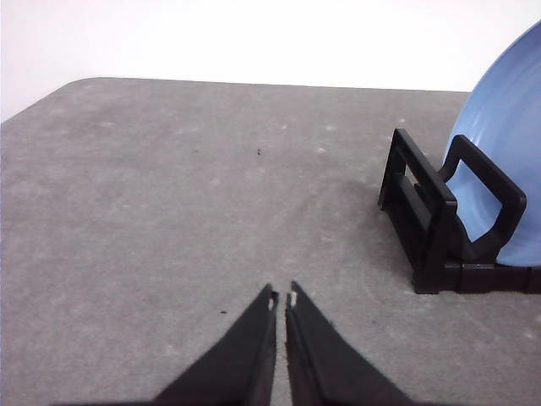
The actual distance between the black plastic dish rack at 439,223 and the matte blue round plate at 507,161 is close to 5 inches.
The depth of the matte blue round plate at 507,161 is 13 inches.
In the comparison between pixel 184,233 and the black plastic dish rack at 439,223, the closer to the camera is the black plastic dish rack at 439,223.
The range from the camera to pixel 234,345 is 3 inches.
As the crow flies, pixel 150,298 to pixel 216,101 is 16 inches.
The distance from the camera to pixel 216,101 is 24 inches.
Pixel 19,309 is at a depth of 10 inches.
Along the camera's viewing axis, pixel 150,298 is 11 inches out.
